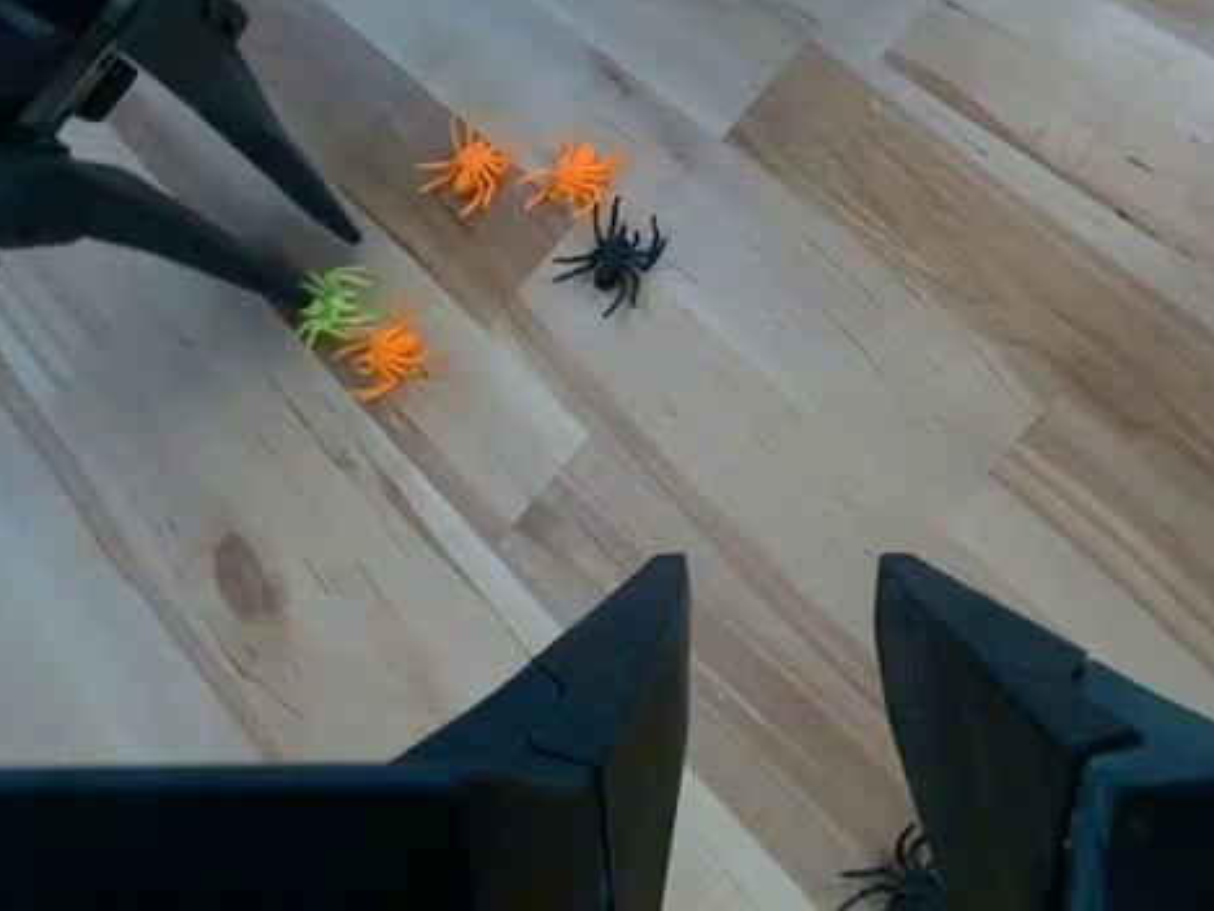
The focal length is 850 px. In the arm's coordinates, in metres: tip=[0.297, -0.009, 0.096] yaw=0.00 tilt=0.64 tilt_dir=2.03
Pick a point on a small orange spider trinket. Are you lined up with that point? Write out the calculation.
Small orange spider trinket: pixel (579, 180)
Spot straight below the gripper: (891, 606)
Offset right in the picture ≈ -0.086 m
Offset up in the picture ≈ 0.126 m
Picture right, in the arm's axes = (cos(yaw), sin(yaw)) = (cos(0.00), sin(0.00)) = (1.000, 0.000)
Picture up, in the arm's axes = (-sin(yaw), cos(yaw)) = (0.000, 1.000)
Move = offset right × picture right + offset up × picture up = -0.086 × (1.000, 0.000) + 0.126 × (0.000, 1.000) = (-0.086, 0.126) m
New position = tip + move = (0.297, -0.009) + (-0.086, 0.126) = (0.211, 0.117) m
Length of the move = √((-0.086)² + 0.126²) = 0.153 m
Lined up (within 0.02 m)? 0.153 ≥ 0.02, so no
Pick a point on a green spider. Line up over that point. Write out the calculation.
Green spider: pixel (330, 317)
Spot straight below the gripper: (891, 606)
Offset right in the picture ≈ -0.173 m
Offset up in the picture ≈ 0.091 m
Picture right, in the arm's axes = (cos(yaw), sin(yaw)) = (cos(0.00), sin(0.00)) = (1.000, 0.000)
Picture up, in the arm's axes = (-sin(yaw), cos(yaw)) = (0.000, 1.000)
Move = offset right × picture right + offset up × picture up = -0.173 × (1.000, 0.000) + 0.091 × (0.000, 1.000) = (-0.173, 0.091) m
New position = tip + move = (0.297, -0.009) + (-0.173, 0.091) = (0.124, 0.082) m
Length of the move = √((-0.173)² + 0.091²) = 0.195 m
Lined up before moving (within 0.02 m)? 0.195 ≥ 0.02, so no
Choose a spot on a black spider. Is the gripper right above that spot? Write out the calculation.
Black spider: pixel (621, 260)
Spot straight below the gripper: (891, 606)
Offset right in the picture ≈ -0.072 m
Offset up in the picture ≈ 0.099 m
Picture right, in the arm's axes = (cos(yaw), sin(yaw)) = (cos(0.00), sin(0.00)) = (1.000, 0.000)
Picture up, in the arm's axes = (-sin(yaw), cos(yaw)) = (0.000, 1.000)
Move = offset right × picture right + offset up × picture up = -0.072 × (1.000, 0.000) + 0.099 × (0.000, 1.000) = (-0.072, 0.099) m
New position = tip + move = (0.297, -0.009) + (-0.072, 0.099) = (0.225, 0.090) m
Length of the move = √((-0.072)² + 0.099²) = 0.122 m
Lined up (within 0.02 m)? 0.122 ≥ 0.02, so no
